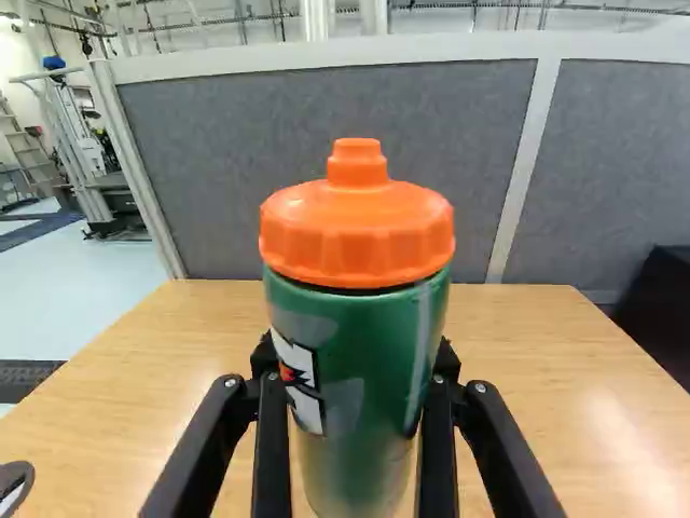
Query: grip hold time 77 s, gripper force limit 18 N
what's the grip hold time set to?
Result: The grip hold time is 77 s.
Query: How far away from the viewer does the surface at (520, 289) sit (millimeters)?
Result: 626
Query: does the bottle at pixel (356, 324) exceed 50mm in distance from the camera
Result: yes
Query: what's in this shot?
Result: A gripper's two black fingers are around a green sports bottle with an orange lid, above a wooden tabletop with grey partition panels behind it.
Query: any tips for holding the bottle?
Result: Grip the body, keep it upright.
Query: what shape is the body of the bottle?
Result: It's roughly a cylinder.
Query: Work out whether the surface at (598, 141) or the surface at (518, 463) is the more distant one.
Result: surface at (598, 141)
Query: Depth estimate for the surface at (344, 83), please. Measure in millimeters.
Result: 479
